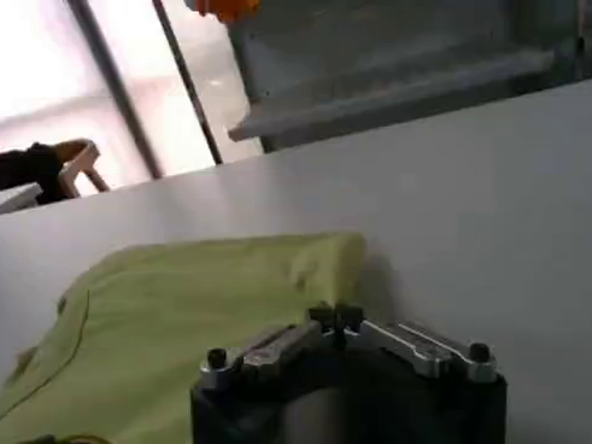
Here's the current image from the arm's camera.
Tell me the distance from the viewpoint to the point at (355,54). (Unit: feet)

4.6 ft

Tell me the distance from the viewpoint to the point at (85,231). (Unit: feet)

1.9 ft

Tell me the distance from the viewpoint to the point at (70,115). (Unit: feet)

6.6 ft

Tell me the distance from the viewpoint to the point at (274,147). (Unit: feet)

5.1 ft

